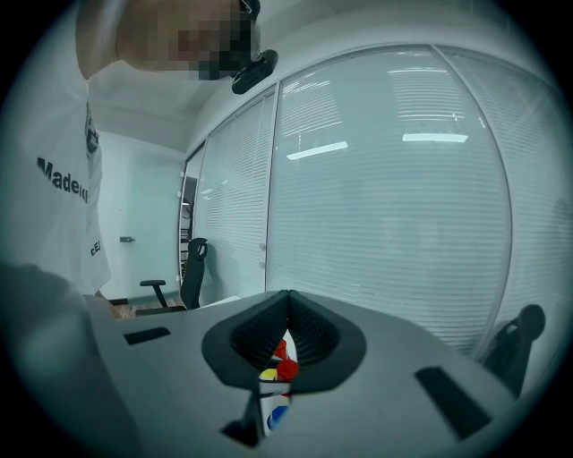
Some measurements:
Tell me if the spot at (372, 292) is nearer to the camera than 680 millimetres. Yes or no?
Yes.
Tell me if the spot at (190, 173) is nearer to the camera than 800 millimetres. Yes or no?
No.
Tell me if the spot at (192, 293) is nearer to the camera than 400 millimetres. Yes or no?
No.
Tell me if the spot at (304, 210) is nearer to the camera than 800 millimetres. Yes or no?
Yes.
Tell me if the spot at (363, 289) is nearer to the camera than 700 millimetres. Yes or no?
Yes.
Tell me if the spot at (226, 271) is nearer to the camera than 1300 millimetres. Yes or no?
Yes.
